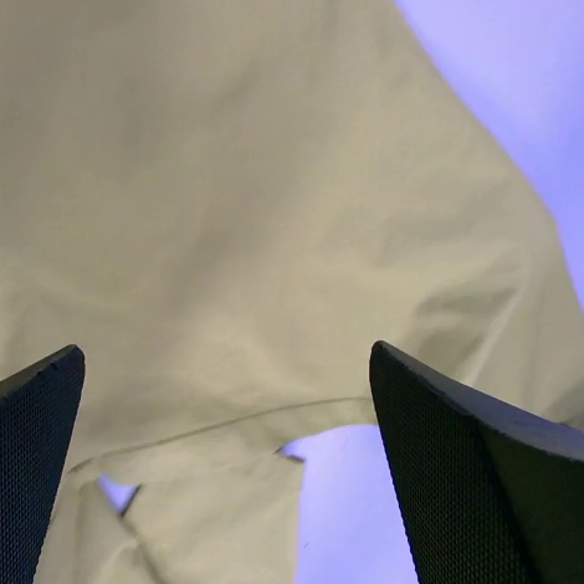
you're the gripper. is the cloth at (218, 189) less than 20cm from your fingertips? yes
